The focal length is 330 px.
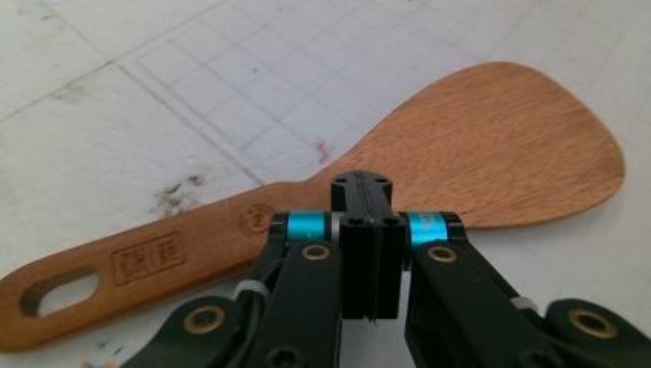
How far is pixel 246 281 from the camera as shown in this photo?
6.4 cm

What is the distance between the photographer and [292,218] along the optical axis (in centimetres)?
7.7

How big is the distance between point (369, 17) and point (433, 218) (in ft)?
0.461

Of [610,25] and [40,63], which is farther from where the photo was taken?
[610,25]

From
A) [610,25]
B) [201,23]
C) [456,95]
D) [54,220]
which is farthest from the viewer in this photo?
[610,25]

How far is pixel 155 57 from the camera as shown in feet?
0.495

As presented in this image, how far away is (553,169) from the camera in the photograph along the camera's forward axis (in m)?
0.113

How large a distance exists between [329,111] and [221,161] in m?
0.050

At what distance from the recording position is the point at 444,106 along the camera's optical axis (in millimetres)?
131

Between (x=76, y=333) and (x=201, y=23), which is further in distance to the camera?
(x=201, y=23)

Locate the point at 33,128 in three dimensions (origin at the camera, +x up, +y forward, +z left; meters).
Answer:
(0.021, 0.128, 0.113)

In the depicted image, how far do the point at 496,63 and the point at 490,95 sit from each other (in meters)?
0.031

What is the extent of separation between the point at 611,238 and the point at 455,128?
2.81 inches

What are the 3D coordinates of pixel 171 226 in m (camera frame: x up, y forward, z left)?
(-0.012, 0.091, 0.042)

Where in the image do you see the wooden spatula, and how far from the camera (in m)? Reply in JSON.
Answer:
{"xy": [492, 144], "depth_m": 0.118}

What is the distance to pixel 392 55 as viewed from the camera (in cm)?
16.3

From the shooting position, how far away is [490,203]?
0.104m

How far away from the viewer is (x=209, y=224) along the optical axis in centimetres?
9.2
